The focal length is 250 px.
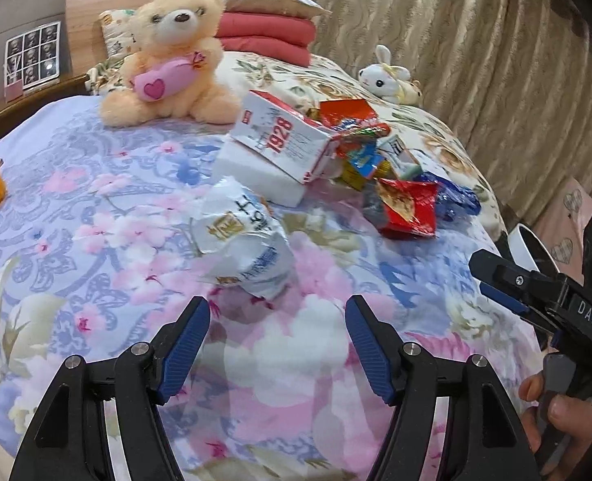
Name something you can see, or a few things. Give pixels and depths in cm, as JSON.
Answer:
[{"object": "bed", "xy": [83, 219], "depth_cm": 14.4}]

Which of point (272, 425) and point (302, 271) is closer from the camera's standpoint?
point (272, 425)

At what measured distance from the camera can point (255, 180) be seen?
19.9cm

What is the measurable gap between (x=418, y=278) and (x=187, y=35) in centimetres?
36.8

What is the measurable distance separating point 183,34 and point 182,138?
14.1cm

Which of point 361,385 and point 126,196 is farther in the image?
point 126,196

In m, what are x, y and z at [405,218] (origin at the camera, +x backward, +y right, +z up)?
(-0.206, 0.097, 0.019)

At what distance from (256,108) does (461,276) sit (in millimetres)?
257

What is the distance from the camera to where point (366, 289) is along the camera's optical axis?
0.584 ft

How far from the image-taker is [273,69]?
0.578 metres

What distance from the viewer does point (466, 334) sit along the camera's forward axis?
0.165 metres

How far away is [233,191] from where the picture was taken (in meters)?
0.130

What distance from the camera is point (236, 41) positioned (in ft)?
2.071

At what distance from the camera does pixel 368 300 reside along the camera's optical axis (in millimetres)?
171

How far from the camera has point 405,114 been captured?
24.11 inches

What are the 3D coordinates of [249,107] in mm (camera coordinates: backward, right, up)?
(-191, -38, 113)

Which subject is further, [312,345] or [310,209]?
[310,209]

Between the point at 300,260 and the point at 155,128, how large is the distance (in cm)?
26.1
